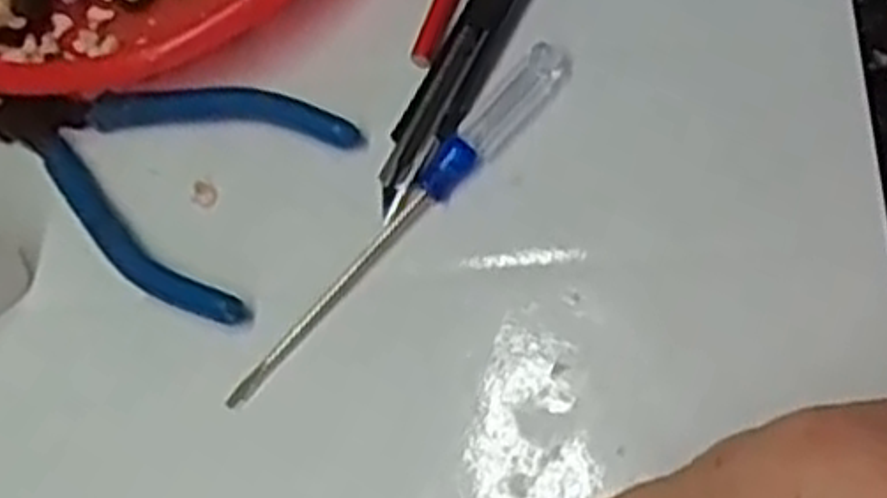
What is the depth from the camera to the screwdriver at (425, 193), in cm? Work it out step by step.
Edges: (563, 51), (228, 406)
Actual size parallel to the image plane ≈ 13.0 cm
Apparent size = √((563 - 228)² + (406 - 51)²) = 488 px
Focal length ≈ 1180 px
Depth = focal length · actual size / apparent size = 1180 · 13.0 / 488 = 31.4 cm
